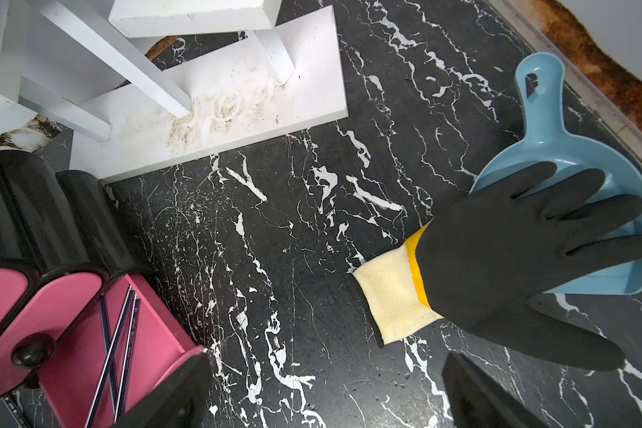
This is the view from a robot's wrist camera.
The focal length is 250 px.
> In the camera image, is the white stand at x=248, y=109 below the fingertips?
No
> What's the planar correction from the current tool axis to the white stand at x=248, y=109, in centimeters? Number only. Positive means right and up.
[-11.1, +6.7]
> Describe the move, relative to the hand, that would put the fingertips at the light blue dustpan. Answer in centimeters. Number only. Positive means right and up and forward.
[+22.1, +4.2, +16.5]
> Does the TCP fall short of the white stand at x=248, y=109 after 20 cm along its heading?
Yes
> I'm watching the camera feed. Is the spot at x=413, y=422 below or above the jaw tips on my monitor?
Below
